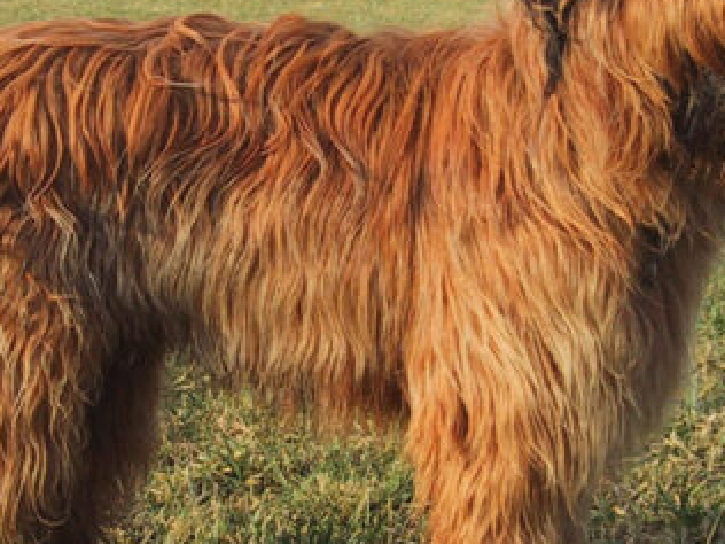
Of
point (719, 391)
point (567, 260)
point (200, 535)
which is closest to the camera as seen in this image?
point (567, 260)

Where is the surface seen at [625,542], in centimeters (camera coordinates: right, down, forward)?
(74, 76, 330)

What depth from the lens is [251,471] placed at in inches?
144

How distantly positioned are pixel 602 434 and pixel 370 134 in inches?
30.8

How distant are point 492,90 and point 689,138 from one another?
43 cm

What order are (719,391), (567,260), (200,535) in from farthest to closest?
(719,391)
(200,535)
(567,260)

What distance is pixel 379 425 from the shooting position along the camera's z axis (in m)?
2.73

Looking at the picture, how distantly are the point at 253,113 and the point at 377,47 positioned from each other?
369mm

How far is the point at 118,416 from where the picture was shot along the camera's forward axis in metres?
2.82

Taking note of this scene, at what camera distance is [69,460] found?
8.34ft

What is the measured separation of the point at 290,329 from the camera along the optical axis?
252cm

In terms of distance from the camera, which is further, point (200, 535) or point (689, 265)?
point (200, 535)

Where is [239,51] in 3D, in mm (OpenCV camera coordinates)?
(-270, -484, 2590)

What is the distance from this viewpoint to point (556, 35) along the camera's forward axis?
2.23 metres

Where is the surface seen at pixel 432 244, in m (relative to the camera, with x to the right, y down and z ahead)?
(0.14, -0.06, 2.41)

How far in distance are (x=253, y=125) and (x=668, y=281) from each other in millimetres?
917

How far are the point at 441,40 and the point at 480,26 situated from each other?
0.30 ft

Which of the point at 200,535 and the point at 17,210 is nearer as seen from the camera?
the point at 17,210

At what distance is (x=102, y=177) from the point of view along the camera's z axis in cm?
241

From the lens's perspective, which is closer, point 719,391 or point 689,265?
point 689,265

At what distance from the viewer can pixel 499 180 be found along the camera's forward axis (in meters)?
2.36

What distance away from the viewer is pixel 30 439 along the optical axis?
2455 mm

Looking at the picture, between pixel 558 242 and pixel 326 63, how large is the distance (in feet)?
2.22
